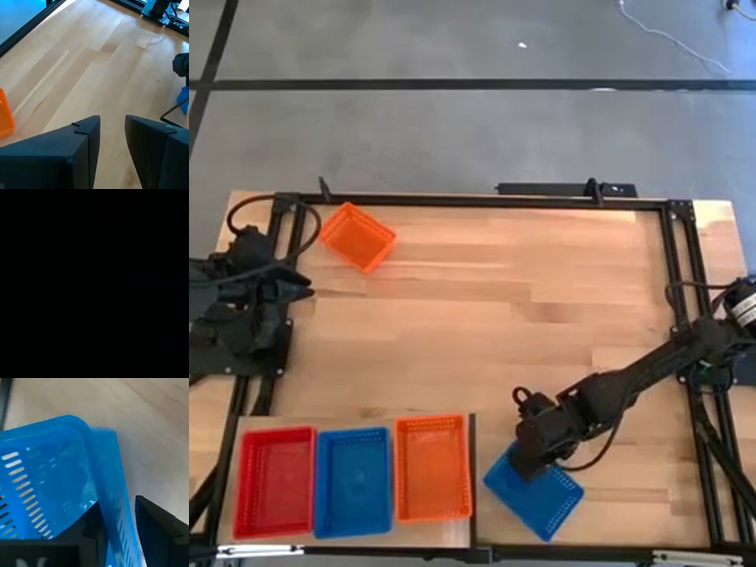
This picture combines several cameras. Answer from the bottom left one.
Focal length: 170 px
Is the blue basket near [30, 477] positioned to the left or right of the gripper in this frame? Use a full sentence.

The side of the gripper that the blue basket near [30, 477] is on is the left.

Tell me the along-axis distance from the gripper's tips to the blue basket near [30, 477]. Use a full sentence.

The forward offset of the blue basket near [30, 477] from the gripper's fingertips along the gripper's pointing direction is 0.039 metres.

